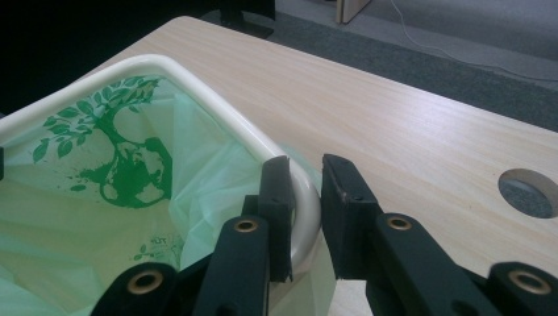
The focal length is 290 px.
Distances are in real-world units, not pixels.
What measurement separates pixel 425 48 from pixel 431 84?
0.282 m

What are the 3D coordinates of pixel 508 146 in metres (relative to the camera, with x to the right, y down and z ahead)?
(0.225, -0.011, 0.278)

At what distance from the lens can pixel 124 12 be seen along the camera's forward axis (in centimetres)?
106.5

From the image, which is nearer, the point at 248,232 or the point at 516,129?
the point at 248,232

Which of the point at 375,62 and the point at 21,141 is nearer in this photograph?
the point at 21,141

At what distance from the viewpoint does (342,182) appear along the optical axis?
0.265ft

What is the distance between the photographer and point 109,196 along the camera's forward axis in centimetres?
18.8

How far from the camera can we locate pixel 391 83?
348 millimetres

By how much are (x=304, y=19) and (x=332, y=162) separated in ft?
5.885

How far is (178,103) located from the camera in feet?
0.511

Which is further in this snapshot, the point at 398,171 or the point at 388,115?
the point at 388,115

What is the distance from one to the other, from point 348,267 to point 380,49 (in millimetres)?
1569

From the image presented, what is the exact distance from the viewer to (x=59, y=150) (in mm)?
148

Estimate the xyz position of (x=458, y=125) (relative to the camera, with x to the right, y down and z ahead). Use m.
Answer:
(0.190, -0.034, 0.300)

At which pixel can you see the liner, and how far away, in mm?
[124,163], 179 mm

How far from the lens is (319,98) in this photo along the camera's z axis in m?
0.346

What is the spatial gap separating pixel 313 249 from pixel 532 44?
183.9cm

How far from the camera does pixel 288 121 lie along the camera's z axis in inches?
12.87
